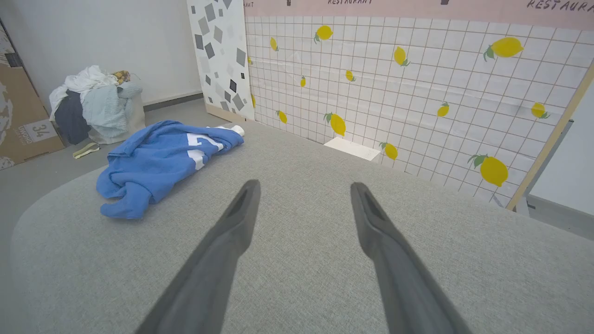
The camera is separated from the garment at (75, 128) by 1096 millimetres.
